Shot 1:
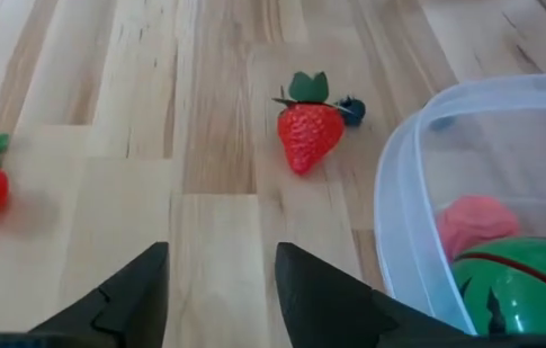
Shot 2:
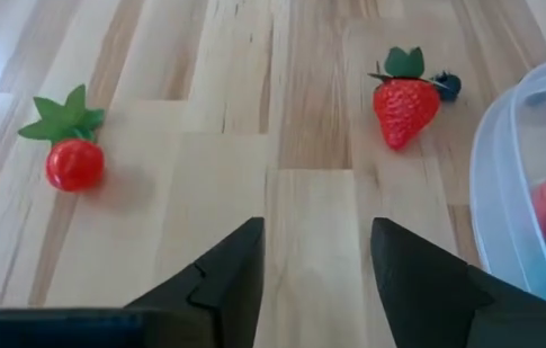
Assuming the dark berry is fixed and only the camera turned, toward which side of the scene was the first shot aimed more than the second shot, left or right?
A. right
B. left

A. right

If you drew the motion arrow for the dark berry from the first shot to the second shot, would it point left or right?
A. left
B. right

B. right

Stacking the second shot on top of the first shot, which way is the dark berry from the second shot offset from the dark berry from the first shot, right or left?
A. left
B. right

B. right

